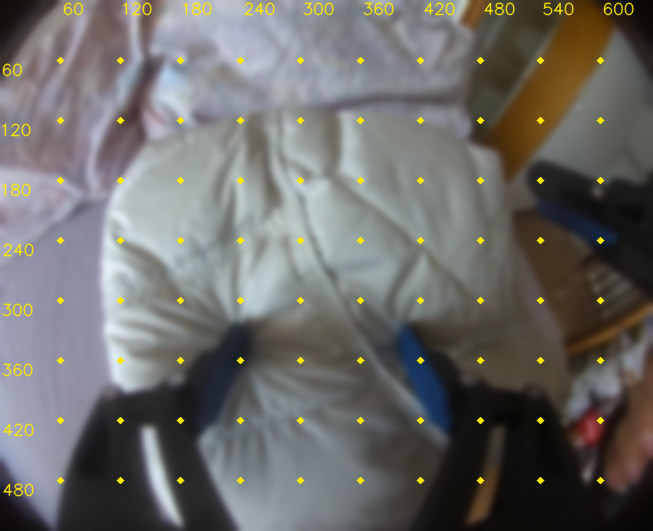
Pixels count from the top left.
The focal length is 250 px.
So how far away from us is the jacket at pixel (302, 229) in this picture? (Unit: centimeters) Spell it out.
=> twelve centimetres
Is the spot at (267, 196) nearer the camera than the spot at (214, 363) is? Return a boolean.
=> false
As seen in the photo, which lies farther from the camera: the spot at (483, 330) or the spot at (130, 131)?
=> the spot at (130, 131)
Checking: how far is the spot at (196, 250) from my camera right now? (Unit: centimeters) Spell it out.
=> twelve centimetres
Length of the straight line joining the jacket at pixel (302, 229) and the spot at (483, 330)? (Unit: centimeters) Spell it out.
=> eleven centimetres
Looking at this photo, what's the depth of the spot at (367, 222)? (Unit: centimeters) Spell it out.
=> twelve centimetres
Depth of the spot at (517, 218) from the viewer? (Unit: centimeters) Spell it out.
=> one hundred sixty-five centimetres
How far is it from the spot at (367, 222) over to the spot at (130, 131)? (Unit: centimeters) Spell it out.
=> thirty-three centimetres
